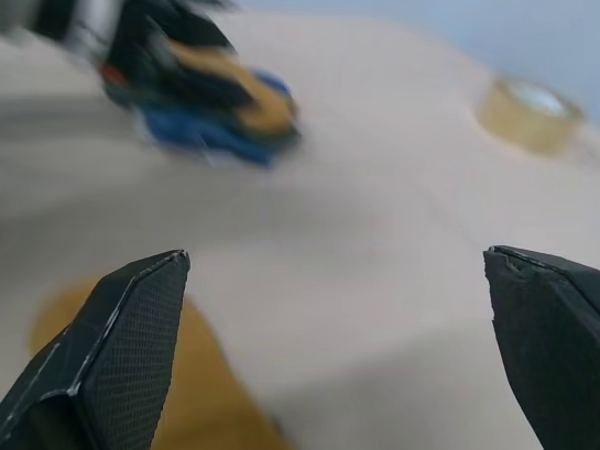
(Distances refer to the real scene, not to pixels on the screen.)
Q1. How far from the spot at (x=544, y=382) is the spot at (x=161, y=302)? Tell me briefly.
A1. roughly 7.1 cm

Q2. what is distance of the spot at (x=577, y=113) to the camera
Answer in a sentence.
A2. It's roughly 47.2 cm from the lens.

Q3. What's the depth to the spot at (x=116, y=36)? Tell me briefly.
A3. Approximately 24.4 cm.

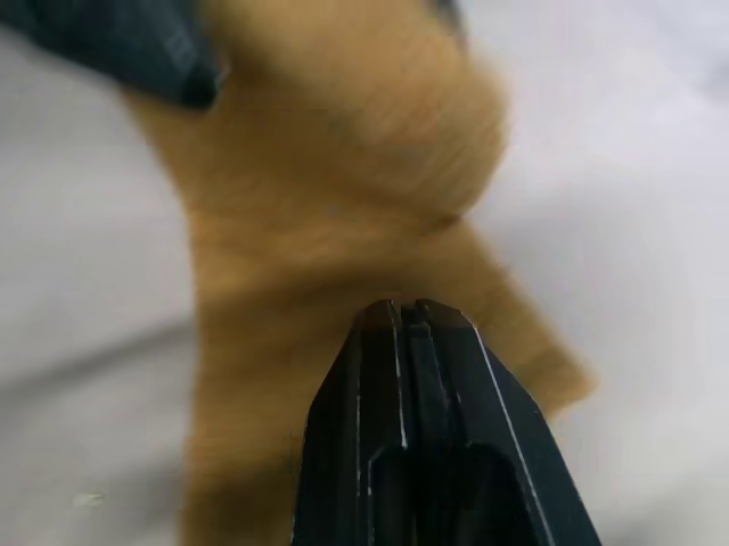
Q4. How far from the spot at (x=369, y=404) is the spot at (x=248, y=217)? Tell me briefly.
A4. roughly 6.4 cm

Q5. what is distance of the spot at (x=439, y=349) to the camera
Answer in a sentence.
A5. It's roughly 6.9 cm from the lens.

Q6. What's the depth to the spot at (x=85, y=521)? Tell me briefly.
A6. Approximately 8.9 cm.

